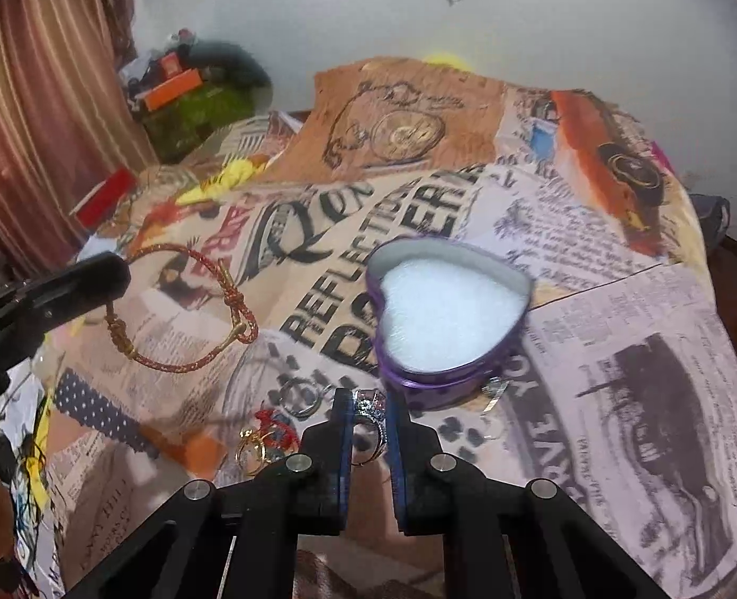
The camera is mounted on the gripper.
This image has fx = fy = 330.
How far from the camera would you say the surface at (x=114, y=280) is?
roughly 10.0 cm
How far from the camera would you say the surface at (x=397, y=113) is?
roughly 52.5 cm
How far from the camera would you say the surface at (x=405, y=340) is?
roughly 16.4 cm
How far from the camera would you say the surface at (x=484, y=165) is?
roughly 36.6 cm
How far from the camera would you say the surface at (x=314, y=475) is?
roughly 7.3 cm
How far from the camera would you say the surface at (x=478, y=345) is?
roughly 15.3 cm
